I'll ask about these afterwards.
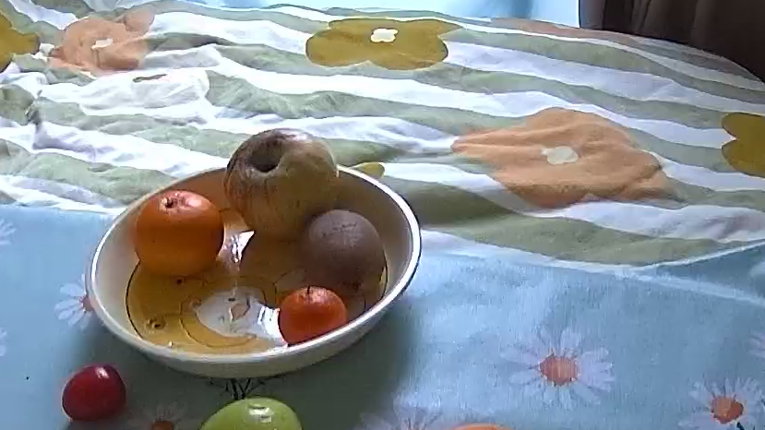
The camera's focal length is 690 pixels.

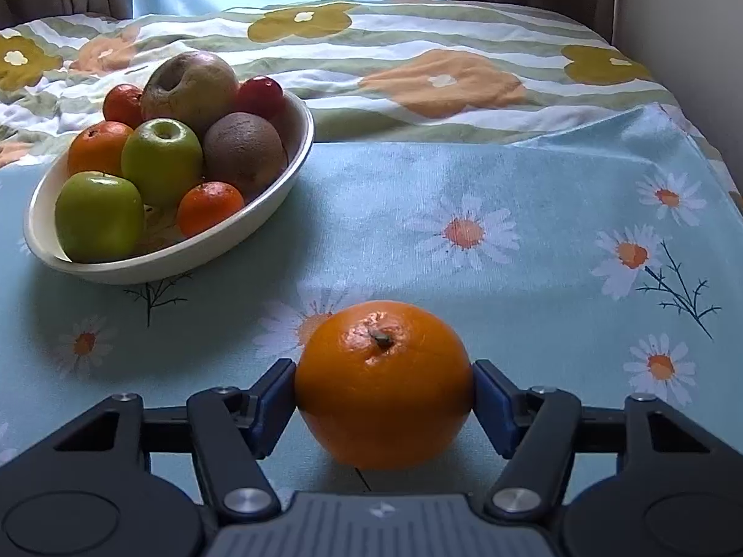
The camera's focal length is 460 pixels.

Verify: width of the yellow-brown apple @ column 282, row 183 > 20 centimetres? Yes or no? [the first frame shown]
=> no
